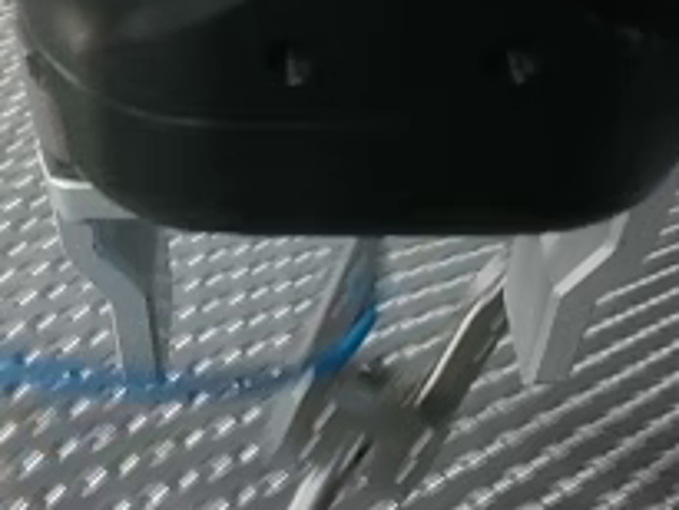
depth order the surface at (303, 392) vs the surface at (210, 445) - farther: The surface at (210, 445)
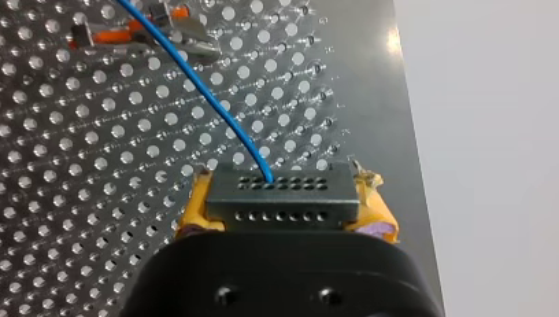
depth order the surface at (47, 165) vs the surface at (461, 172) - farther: The surface at (461, 172)
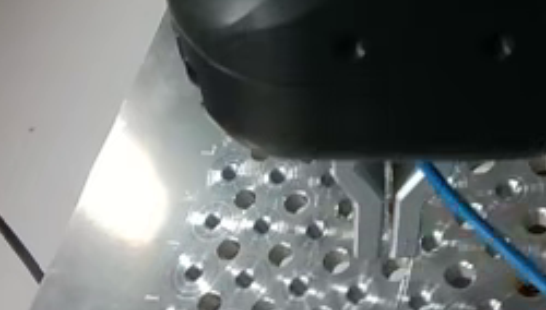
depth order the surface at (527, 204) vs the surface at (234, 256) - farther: The surface at (234, 256)
